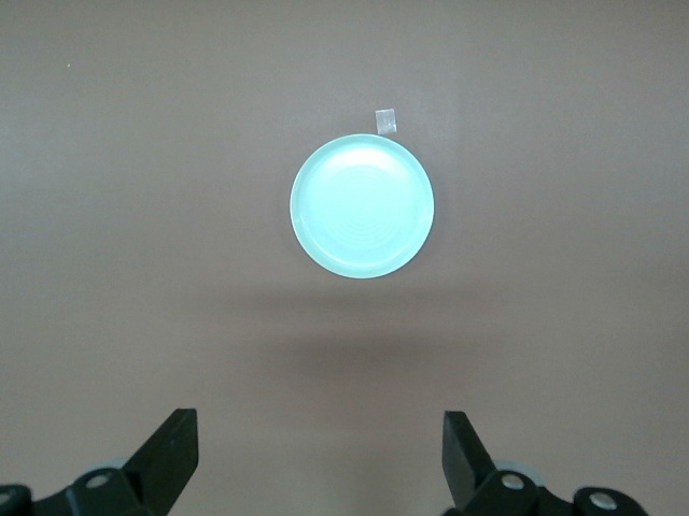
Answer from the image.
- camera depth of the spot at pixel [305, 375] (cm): 59.2
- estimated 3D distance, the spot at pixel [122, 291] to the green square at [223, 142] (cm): not in this picture
